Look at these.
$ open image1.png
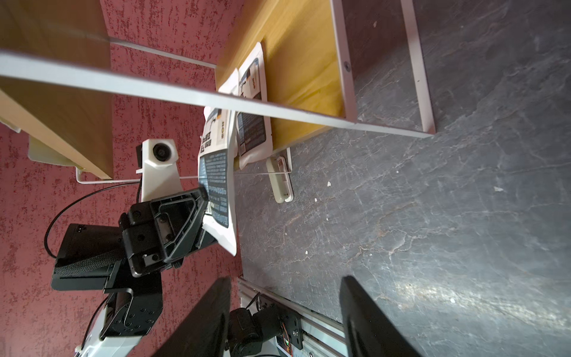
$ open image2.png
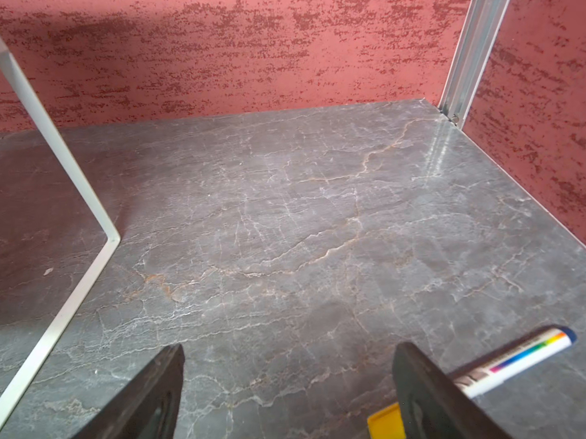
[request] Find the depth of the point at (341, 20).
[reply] The depth is 0.377 m.
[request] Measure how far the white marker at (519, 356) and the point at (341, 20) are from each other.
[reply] My estimate is 0.408 m.
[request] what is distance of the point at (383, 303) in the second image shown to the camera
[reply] The camera is 0.199 m from the point at (383, 303) in the second image shown.
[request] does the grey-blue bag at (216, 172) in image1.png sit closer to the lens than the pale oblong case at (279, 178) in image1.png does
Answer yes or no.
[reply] Yes
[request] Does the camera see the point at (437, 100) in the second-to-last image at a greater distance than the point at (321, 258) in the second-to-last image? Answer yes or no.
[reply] No
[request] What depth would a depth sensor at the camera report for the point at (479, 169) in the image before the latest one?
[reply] Maybe 0.205 m.
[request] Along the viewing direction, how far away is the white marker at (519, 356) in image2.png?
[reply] About 0.163 m.
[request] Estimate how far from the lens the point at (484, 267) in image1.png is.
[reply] Depth: 0.204 m.
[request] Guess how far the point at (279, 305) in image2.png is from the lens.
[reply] The depth is 0.200 m.
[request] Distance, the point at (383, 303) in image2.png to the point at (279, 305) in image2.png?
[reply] ~0.075 m
